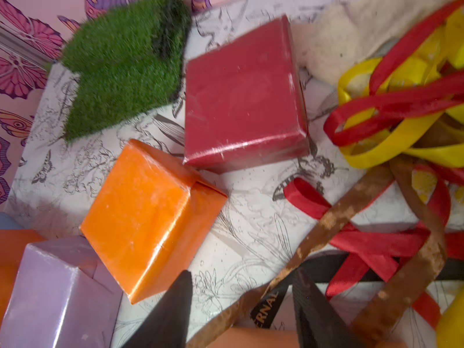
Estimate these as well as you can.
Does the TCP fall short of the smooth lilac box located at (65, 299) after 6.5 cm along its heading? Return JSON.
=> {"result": true}
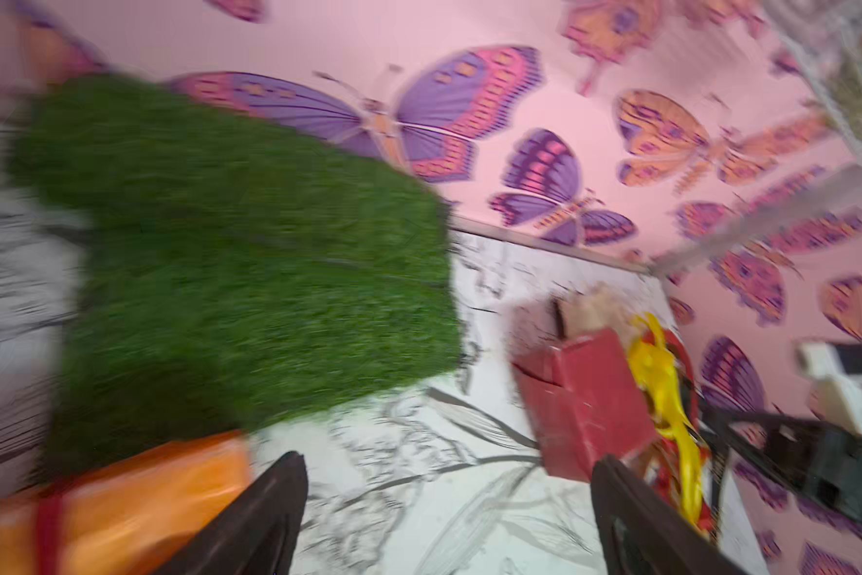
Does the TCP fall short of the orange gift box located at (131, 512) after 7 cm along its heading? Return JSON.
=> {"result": false}
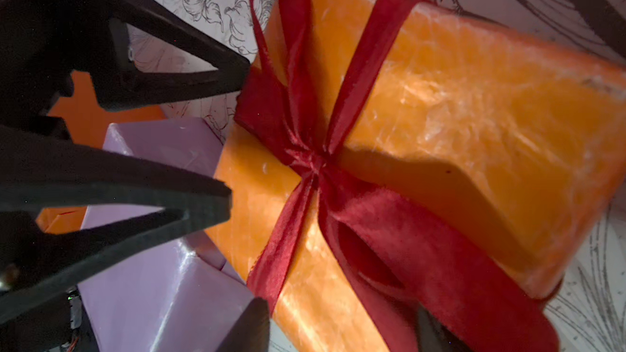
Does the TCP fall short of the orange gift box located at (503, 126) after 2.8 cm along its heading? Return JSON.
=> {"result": false}
